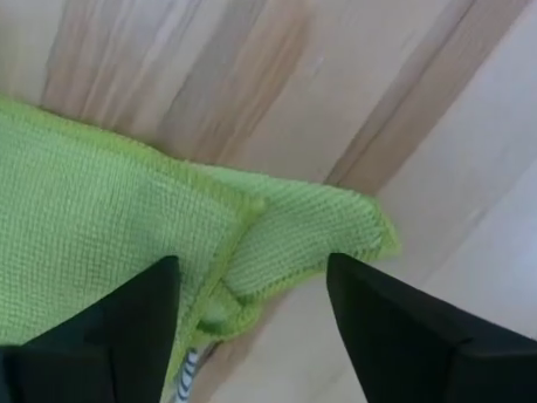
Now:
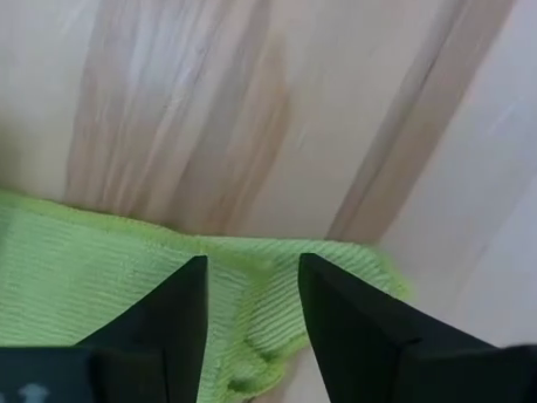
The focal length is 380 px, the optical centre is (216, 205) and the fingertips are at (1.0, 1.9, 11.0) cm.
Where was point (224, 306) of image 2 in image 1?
[204, 240]
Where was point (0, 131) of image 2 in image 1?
out of view
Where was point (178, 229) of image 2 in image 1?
[166, 149]
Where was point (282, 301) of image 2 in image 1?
[268, 243]
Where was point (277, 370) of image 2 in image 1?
[252, 314]
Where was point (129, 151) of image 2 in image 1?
[122, 54]
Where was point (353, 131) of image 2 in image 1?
[372, 69]
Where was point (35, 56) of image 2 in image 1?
out of view
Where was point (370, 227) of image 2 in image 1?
[371, 176]
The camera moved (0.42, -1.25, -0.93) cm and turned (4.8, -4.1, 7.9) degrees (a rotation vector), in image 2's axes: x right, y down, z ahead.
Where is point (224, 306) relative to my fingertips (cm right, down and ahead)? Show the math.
Match in image 1: (204, 240)
Lens distortion: small
Without the rotation = (204, 240) rotated by (-4.8, 4.1, -7.9) degrees = (238, 272)
Shift in y = 272 − 306 = -34 px
Pixels from centre = 272 − 205 = 67 px
Depth = (focal length × move down − pixels from centre × move ahead) ÷ shift = (380 × (-1.25) − 67 × (-0.93)) ÷ (-34) = (-475 − (-62.31)) ÷ (-34) = -412.69 ÷ (-34) = 12.1 cm
Right of the camera = (x − centre x) × depth ÷ focal length = (224 − 216) × 12.1 ÷ 380 = 0.3 cm
Down from the camera = (y − centre y) × depth ÷ focal length = (306 − 205) × 12.1 ÷ 380 = 3.2 cm
From the fingertips = (right, down, depth) − fingertips = (0.3, 3.2, 12.1) − (1.0, 1.9, 11.0) = (-0.7, 1.3, 1.1) cm
If I closed now, would that point be between the fingertips? maybe
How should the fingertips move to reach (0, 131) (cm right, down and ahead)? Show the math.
Match in image 1: out of view, so can't triangulate
Depth by eye ≈ 12.3 cm
Right of the camera = (x − centre x) × depth ÷ focal length = (0 − 216) × 12.3 ÷ 380 = -7.0 cm
Down from the camera = (y − centre y) × depth ÷ focal length = (131 − 205) × 12.3 ÷ 380 = -2.4 cm
From the fingertips = (right, down, depth) − fingertips = (-7.0, -2.4, 12.3) − (1.0, 1.9, 11.0) = (-8.0, -4.3, 1.3) cm
If I closed now, would that point be between the fingertips? no
